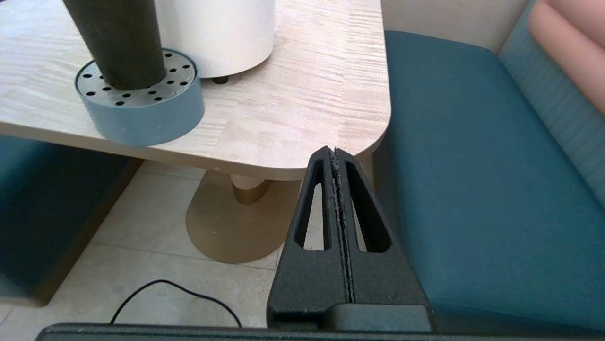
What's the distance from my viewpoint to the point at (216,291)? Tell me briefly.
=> That's 90.1 centimetres.
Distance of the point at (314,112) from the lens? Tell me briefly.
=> That's 37.7 centimetres.
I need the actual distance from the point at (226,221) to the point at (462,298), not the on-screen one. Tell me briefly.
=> Somewhere around 75.6 centimetres.
